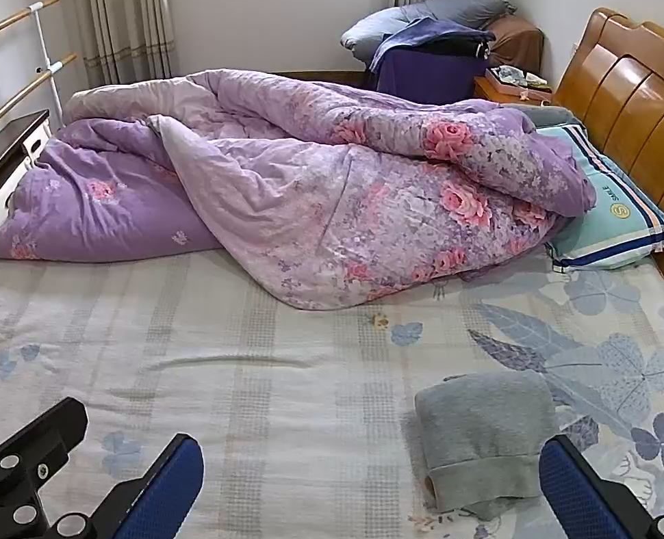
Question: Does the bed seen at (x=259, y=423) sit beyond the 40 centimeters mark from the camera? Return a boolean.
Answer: True

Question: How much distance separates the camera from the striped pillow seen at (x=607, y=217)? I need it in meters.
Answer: ~1.00 meters.

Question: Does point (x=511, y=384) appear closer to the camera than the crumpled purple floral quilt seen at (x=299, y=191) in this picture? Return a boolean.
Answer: True

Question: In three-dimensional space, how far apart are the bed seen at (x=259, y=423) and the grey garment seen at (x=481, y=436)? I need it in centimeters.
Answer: ~37 centimeters.

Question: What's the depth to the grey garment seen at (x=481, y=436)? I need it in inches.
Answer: ~23 inches.

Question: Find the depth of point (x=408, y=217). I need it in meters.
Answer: ~0.88 meters.

